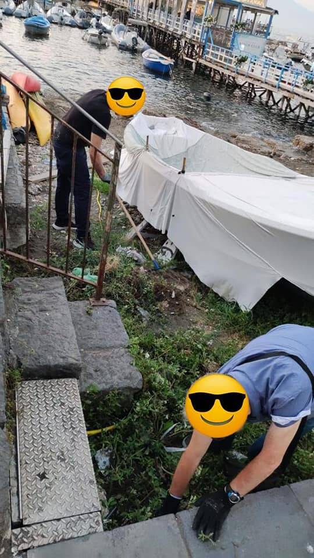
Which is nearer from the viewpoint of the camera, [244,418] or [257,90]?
[244,418]

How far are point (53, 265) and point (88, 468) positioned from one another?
2.74 meters

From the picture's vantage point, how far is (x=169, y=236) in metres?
6.04

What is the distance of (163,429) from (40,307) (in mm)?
1311

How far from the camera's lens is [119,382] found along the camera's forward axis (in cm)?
296

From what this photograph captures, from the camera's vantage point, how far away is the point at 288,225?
15.1ft

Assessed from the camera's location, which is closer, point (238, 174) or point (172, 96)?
point (238, 174)

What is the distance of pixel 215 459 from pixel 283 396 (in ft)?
4.09

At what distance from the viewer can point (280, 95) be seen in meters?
26.4

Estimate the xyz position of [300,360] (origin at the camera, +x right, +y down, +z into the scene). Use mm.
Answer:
(700, 395, 1980)

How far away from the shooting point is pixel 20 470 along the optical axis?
2154 millimetres

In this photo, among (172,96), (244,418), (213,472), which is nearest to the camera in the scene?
(244,418)

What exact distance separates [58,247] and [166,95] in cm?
1930

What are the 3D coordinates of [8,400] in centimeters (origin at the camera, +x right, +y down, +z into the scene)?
(-88, 72, 241)

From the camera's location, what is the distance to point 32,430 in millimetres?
2361

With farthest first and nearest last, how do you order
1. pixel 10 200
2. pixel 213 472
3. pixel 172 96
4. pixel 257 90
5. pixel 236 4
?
pixel 236 4
pixel 257 90
pixel 172 96
pixel 10 200
pixel 213 472

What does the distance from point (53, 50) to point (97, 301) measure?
29584mm

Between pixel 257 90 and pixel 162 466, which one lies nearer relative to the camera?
pixel 162 466

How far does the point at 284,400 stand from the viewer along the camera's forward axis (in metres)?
1.91

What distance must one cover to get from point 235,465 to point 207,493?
32 cm

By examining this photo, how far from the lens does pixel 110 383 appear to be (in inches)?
116

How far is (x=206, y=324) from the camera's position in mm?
4785

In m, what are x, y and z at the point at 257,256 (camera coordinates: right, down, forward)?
(1.21, -0.28, 4.90)
